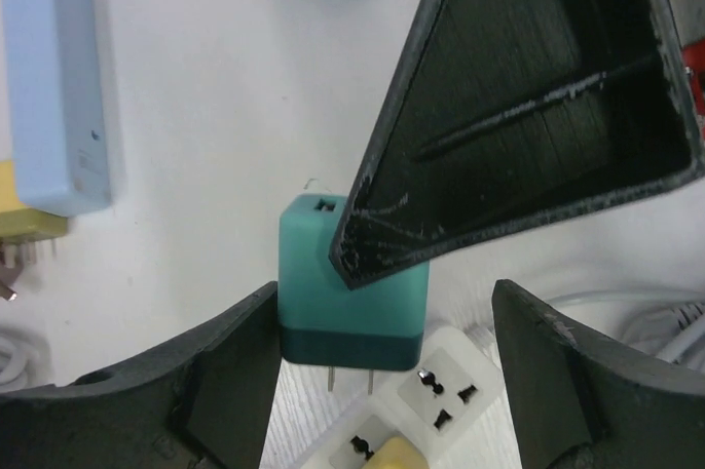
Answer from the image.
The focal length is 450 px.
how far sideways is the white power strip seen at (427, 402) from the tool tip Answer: That's 0.7 inches to the right.
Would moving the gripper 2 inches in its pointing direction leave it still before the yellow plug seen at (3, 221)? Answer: yes
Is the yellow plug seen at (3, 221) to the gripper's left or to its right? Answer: Going by the photo, left.
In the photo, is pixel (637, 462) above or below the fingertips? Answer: Pixel (637, 462) appears below the fingertips in the photo.
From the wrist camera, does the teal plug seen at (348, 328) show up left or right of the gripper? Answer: I'm going with left.
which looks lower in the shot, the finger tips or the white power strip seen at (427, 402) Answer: The white power strip seen at (427, 402) is lower in the shot.
